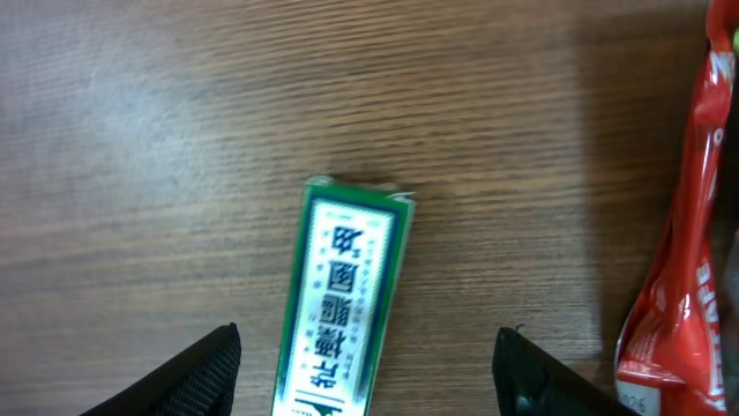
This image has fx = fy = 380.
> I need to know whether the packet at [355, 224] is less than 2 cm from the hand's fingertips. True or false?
false
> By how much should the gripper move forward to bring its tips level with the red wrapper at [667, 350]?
0.016 m
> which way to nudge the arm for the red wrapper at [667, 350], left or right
right
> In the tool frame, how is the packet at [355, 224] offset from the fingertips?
0.003 m left, 0.023 m up, 0.022 m forward
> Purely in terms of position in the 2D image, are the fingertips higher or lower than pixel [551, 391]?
higher
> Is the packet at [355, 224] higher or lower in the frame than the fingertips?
higher
